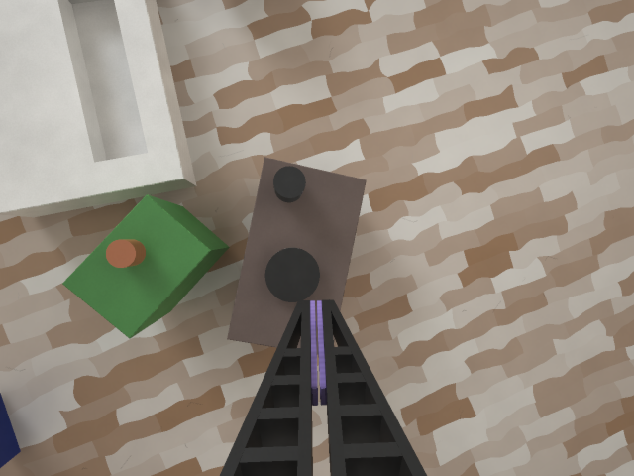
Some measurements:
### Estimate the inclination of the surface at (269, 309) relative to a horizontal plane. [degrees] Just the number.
0

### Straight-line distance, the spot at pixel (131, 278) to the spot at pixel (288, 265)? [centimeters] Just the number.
8

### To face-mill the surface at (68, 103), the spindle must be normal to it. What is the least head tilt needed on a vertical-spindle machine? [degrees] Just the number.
0

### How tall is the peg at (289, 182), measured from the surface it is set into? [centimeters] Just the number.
2

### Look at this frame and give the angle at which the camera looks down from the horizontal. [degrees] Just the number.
84

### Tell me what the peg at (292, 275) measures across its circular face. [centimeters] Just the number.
3

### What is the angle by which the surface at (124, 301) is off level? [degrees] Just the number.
0

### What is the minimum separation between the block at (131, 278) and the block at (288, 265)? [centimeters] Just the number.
2

